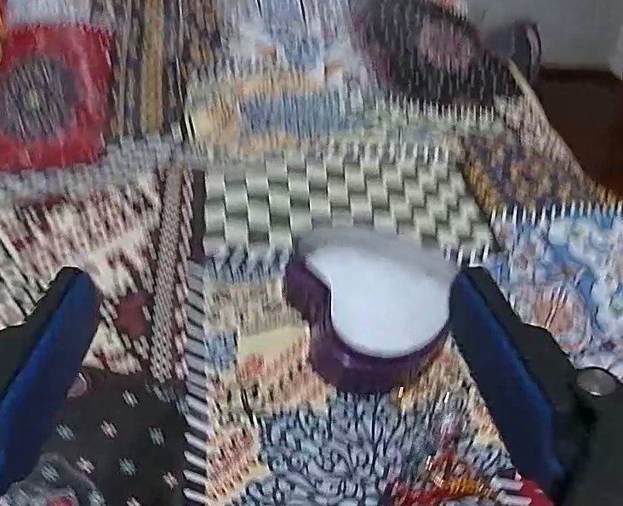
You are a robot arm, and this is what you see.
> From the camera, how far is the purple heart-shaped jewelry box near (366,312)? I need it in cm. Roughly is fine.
27 cm
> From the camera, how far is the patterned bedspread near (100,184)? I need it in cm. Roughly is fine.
34 cm
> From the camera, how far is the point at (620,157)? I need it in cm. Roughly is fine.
167 cm
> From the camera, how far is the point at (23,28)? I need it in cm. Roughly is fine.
53 cm
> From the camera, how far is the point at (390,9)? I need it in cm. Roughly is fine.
74 cm
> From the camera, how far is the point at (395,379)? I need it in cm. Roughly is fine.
26 cm
